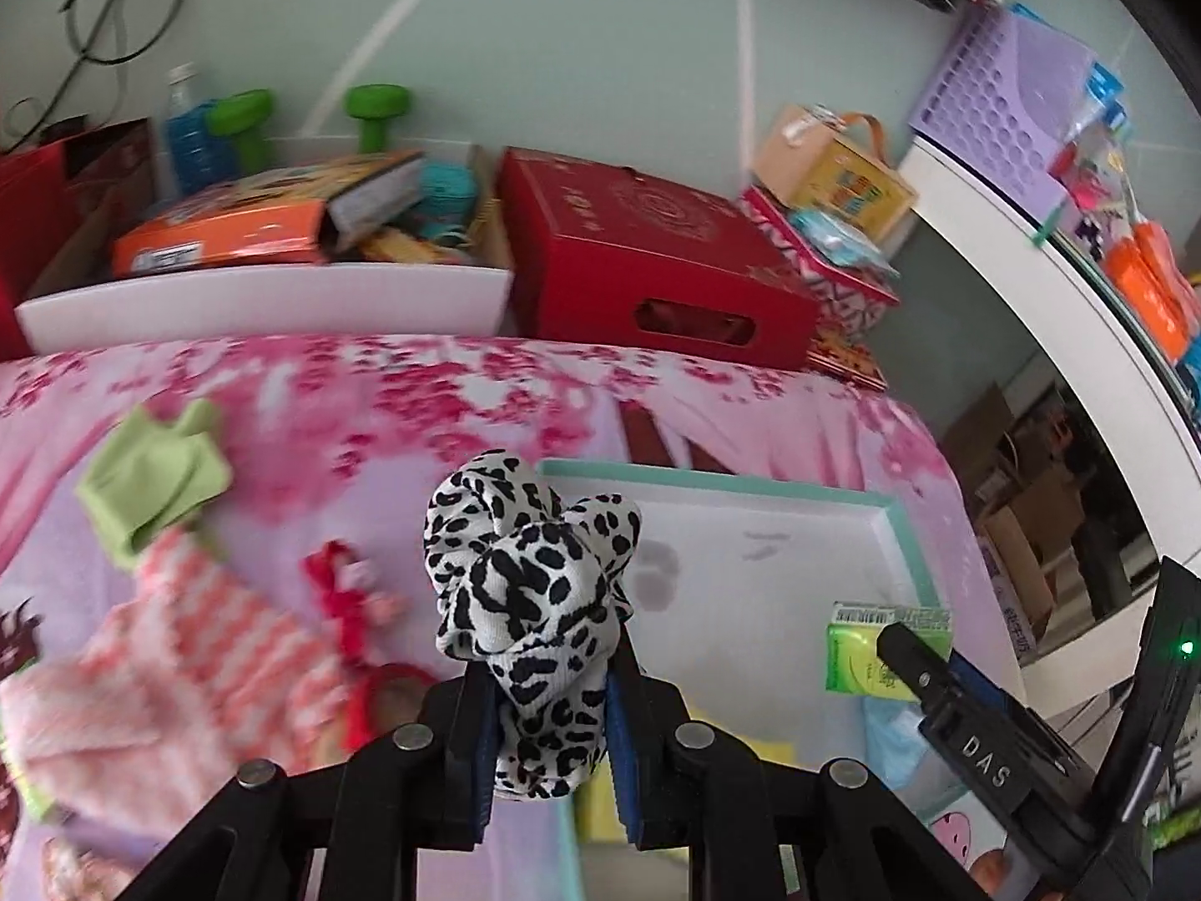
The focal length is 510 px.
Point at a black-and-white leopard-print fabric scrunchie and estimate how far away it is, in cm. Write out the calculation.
Location: (523, 570)
Endpoints: (441, 617), (621, 635)
Apparent span = √((621 - 441)² + (635 - 617)²) = 181 px
True span ≈ 3.6 cm
Distance = focal length · true span / apparent span = 510 · 3.6 / 181 = 10.1 cm
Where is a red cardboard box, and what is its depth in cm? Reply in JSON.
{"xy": [632, 270], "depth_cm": 40.6}
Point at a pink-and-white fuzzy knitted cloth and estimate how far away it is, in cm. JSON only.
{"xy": [198, 645], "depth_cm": 18.0}
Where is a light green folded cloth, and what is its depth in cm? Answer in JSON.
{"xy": [156, 478], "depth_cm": 20.1}
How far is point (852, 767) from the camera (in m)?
0.061
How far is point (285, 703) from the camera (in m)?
0.180
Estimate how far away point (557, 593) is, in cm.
9.3
